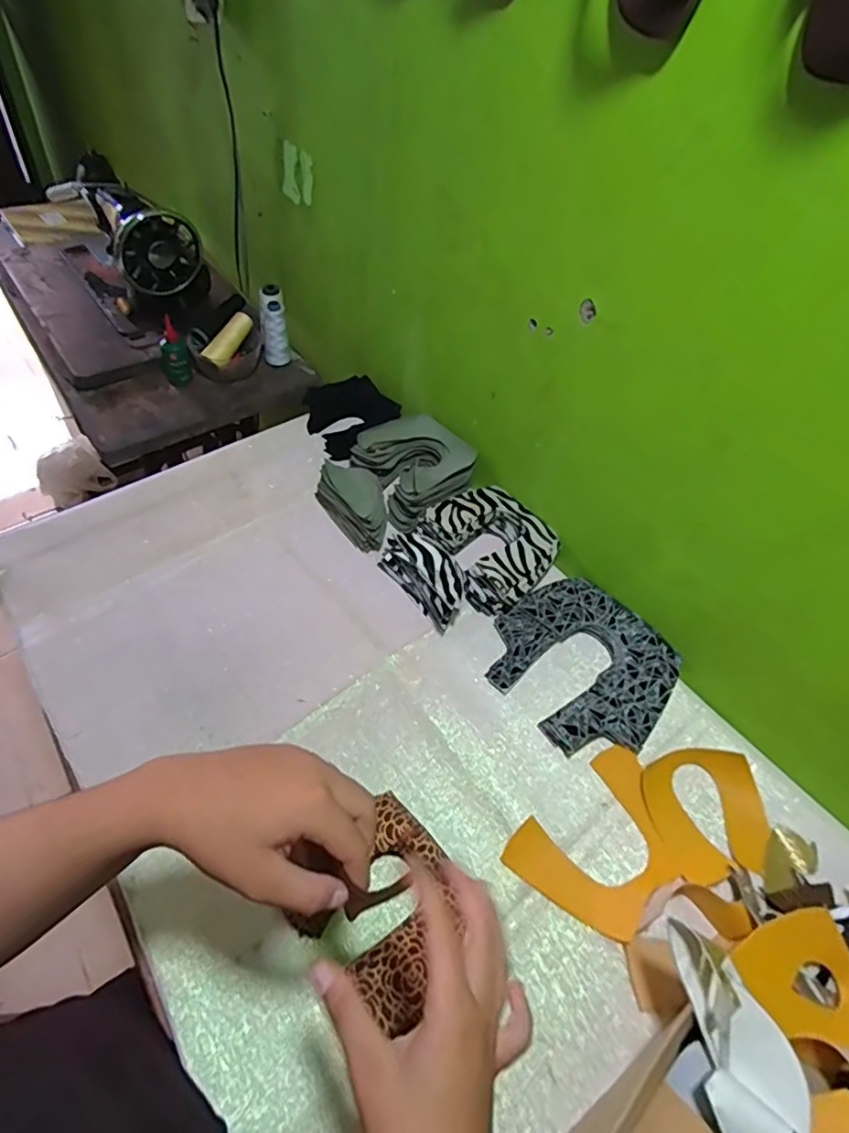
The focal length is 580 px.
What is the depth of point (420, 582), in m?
0.696
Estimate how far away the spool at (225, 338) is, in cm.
100.3
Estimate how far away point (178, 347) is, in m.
0.948
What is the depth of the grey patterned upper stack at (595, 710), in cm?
67.4
